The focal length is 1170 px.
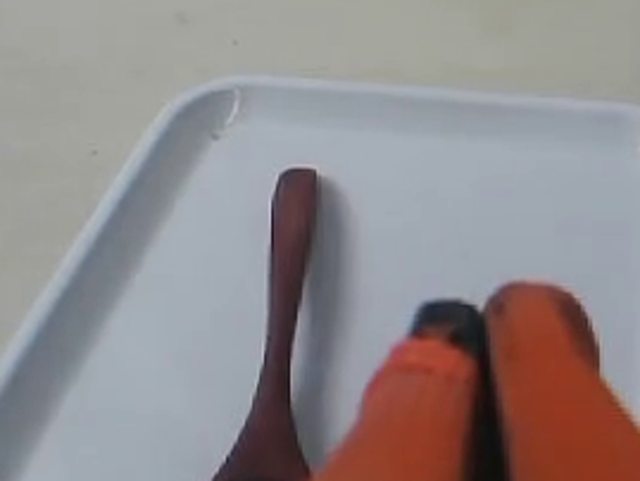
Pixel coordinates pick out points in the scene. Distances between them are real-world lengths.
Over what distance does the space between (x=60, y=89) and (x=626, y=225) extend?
0.22 m

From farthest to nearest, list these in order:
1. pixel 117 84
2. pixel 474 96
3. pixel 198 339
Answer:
pixel 117 84
pixel 474 96
pixel 198 339

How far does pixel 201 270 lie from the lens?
38.3 centimetres

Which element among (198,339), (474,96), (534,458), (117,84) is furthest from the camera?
(117,84)

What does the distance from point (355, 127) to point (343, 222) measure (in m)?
0.05

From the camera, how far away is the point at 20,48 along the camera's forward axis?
48.6cm

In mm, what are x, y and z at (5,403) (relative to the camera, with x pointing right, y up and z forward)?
(-83, -42, 343)

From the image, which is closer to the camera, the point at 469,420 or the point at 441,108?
the point at 469,420

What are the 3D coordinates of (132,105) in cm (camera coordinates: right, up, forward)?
(-7.0, 5.1, 44.9)

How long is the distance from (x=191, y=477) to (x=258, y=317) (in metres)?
0.06

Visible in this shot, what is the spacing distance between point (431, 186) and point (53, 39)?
182mm

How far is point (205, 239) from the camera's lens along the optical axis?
1.289 ft

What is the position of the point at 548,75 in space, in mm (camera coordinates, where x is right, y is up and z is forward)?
(87, 62, 439)

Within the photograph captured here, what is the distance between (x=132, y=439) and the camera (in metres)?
0.34

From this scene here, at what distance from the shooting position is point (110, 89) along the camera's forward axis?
1.508 ft

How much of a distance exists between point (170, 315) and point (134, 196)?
5.4 cm

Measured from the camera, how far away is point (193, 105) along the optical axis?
1.430 feet

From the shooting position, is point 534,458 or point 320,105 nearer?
point 534,458

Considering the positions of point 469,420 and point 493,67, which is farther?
point 493,67

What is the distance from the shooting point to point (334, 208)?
1.303 feet

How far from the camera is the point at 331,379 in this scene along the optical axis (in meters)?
0.34

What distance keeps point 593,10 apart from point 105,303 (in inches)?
9.01

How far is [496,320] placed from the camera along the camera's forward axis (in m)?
0.11
